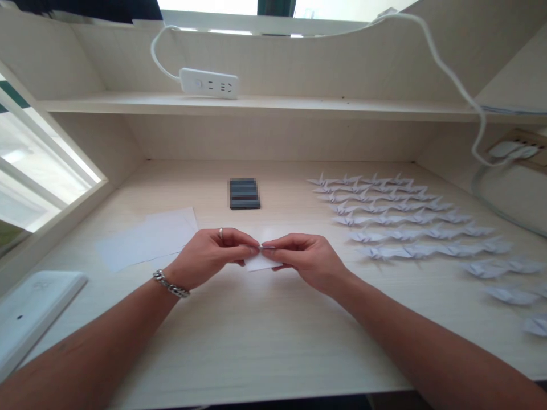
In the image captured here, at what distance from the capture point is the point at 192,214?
389mm

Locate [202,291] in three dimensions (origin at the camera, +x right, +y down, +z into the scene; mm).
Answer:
(-109, 176, 263)

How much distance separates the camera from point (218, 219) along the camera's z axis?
15.13 inches

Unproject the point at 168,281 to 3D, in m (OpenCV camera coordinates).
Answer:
(-0.120, 0.116, 0.194)

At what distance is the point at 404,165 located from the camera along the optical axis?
0.709 meters

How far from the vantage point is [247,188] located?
47.8cm

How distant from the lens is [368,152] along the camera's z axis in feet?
2.268

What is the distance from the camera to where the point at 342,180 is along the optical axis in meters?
0.547

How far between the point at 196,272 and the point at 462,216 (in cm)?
57.1

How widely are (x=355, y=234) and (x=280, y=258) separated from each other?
0.211 metres

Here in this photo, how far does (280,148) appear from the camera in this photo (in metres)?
0.643

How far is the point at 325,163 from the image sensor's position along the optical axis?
68.4cm

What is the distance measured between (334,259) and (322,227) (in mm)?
162

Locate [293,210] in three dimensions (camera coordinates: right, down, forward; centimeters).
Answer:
(4.4, 1.6, 42.6)

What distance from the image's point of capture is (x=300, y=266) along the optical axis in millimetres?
226
